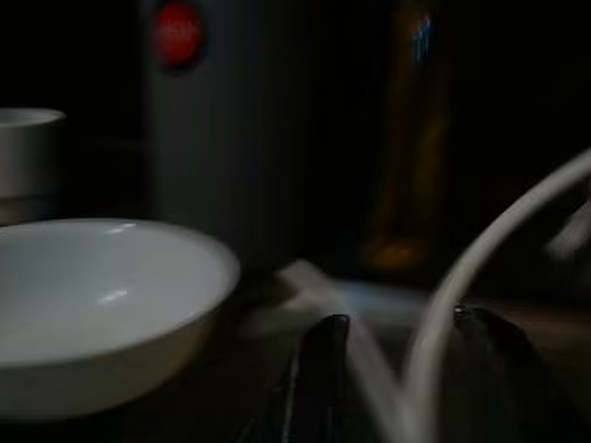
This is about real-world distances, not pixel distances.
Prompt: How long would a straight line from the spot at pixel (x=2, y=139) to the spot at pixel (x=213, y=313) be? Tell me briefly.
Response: Around 11 inches.

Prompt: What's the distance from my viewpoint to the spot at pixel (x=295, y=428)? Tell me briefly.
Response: Approximately 3 inches.

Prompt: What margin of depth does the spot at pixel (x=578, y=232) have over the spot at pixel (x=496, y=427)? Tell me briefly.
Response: About 13 inches further away.

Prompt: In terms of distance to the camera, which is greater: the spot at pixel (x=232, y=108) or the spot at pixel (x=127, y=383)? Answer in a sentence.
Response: The more distant is the spot at pixel (x=232, y=108).

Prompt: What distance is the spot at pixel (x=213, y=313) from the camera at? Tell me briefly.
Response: Depth: 11 inches.

